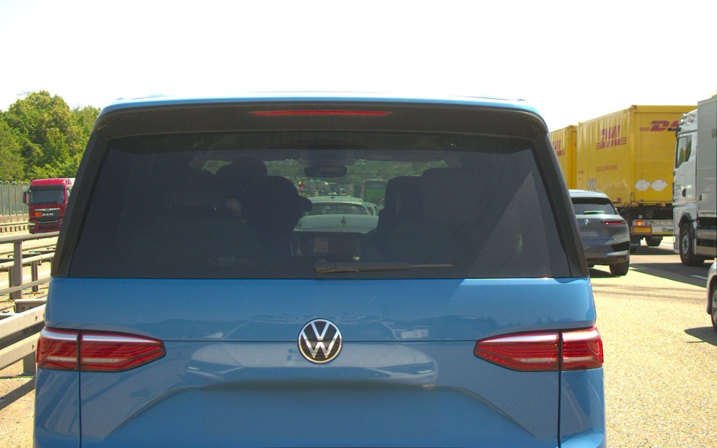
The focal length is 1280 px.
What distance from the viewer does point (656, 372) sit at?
11.3 m

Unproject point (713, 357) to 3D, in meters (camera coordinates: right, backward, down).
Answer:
(3.47, -12.40, 1.32)

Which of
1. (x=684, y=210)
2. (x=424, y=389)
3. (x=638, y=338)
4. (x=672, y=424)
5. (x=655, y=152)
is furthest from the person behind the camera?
(x=655, y=152)

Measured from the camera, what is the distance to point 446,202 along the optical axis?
4035mm

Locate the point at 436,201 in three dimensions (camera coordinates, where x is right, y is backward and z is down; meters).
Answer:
(0.25, -4.01, -0.05)

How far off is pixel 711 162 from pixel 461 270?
2476 centimetres

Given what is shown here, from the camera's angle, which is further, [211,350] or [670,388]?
[670,388]

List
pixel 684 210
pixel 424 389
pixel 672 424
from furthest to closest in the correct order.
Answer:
pixel 684 210
pixel 672 424
pixel 424 389

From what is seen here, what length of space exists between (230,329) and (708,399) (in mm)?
6785

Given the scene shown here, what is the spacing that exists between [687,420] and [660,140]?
27.0 meters

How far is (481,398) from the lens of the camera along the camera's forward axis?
3.80 metres

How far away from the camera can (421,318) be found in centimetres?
381

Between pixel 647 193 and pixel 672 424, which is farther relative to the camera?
pixel 647 193

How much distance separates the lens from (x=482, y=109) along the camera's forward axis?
162 inches

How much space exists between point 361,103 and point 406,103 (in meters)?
0.35

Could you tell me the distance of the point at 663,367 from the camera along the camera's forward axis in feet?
37.9

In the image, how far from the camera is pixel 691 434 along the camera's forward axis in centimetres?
836

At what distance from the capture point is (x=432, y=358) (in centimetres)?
378

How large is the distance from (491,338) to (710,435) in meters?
4.95

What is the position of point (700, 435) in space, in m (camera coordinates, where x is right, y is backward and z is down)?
(2.22, -8.26, 1.38)

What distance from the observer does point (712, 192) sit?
2754 centimetres

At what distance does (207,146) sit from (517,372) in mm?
1162

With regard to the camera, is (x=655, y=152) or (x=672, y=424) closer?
(x=672, y=424)
